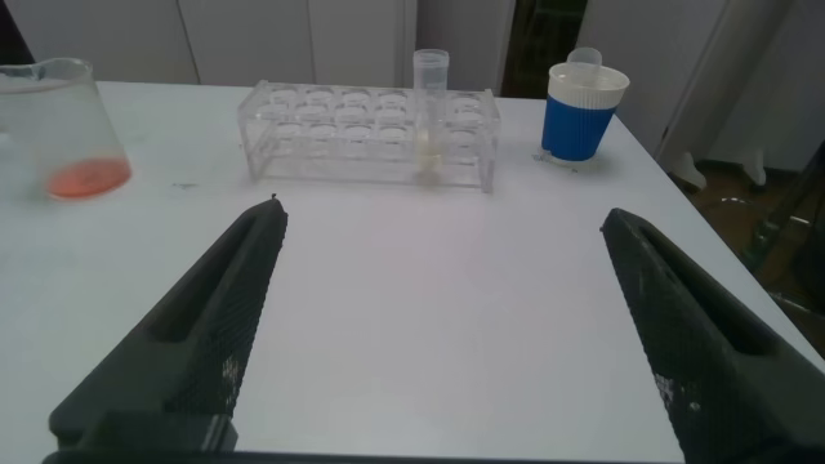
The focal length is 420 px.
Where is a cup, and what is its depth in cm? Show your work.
Location: (585, 88)
Edge pixels: (548, 92), (609, 122)
Span in the image = √((609 − 548)² + (122 − 92)²) = 68 px
True span ≈ 6.8 cm
Distance from the camera = focal length × true span ÷ span in the image = 420 × 6.8 ÷ 68 = 42.0 cm
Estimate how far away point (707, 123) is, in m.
1.66
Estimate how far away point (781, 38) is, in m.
1.53
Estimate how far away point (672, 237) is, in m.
0.37
